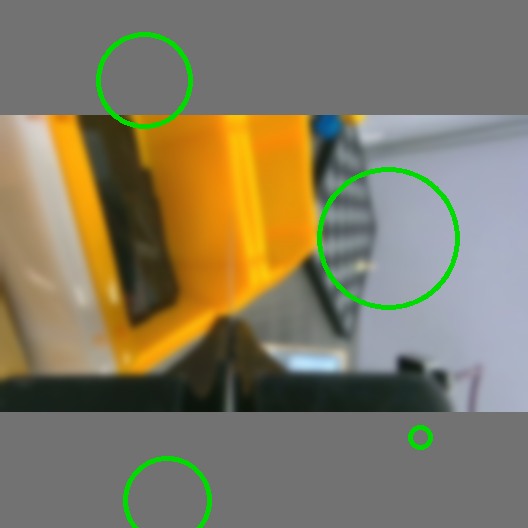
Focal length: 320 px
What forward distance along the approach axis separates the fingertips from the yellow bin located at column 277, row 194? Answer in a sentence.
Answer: It's 191 mm.
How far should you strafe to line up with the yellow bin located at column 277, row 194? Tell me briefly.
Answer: 46 mm right, more or less.
